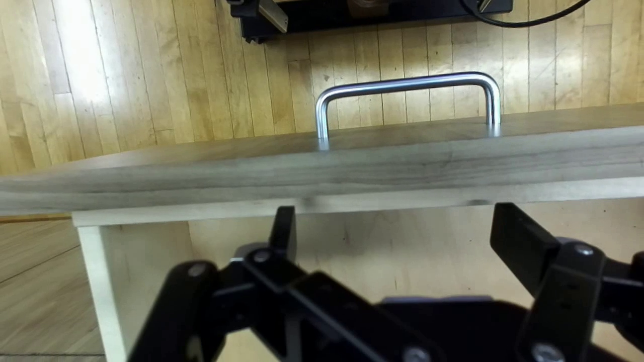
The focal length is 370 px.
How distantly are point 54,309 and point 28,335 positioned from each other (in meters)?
0.062

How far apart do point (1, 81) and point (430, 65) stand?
1.196 m

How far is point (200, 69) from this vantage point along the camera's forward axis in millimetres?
961

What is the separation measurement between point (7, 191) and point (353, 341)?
0.618 ft

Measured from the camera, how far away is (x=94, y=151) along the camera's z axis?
3.430 feet

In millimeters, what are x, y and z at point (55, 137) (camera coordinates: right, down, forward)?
(-773, -126, 1059)

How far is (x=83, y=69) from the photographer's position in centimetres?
101.8

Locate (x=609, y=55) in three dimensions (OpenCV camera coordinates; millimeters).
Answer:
(630, -279, 817)

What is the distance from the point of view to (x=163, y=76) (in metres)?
0.981

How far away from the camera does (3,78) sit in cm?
106.2

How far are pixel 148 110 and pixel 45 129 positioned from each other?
0.331 meters

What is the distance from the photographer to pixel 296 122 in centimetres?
94.0

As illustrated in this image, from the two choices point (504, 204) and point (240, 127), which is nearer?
point (504, 204)

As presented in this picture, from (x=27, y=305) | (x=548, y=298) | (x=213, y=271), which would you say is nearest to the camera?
(x=548, y=298)

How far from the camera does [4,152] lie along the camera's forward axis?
1.089 meters

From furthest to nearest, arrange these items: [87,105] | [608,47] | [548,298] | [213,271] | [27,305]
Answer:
1. [87,105]
2. [608,47]
3. [27,305]
4. [213,271]
5. [548,298]

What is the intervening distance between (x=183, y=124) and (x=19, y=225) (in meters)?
0.484

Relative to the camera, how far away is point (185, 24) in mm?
951

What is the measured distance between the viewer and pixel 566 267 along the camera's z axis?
103 mm

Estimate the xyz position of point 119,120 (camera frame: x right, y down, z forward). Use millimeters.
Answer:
(-565, -166, 1021)

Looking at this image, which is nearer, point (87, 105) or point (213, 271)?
point (213, 271)

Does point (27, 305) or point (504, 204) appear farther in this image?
point (27, 305)

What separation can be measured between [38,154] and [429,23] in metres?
1.132
